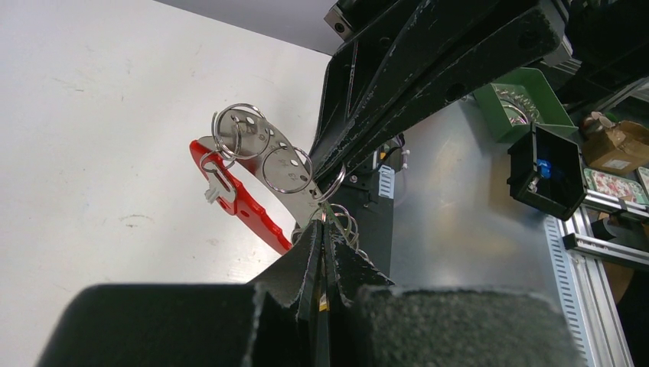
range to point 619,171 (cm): 219.6
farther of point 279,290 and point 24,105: point 24,105
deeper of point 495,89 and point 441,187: point 495,89
